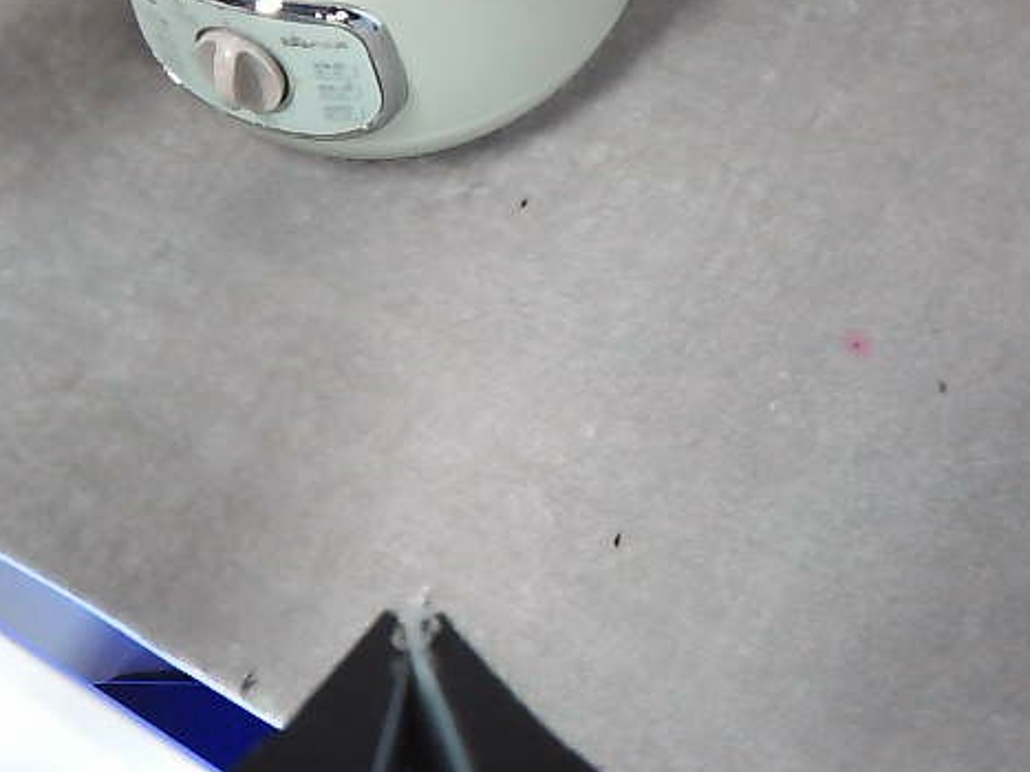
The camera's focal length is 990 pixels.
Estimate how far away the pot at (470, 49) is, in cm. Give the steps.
True size ≈ 20.3 cm
Edge pixels: (142, 37), (607, 37)
Size in pixels = 607 - 142 = 465 px
Distance from the camera = focal length * true size / size in pixels = 990 * 20.3 / 465 = 43.2 cm
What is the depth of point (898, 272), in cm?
43.0
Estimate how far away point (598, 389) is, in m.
0.432
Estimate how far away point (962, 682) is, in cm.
37.6
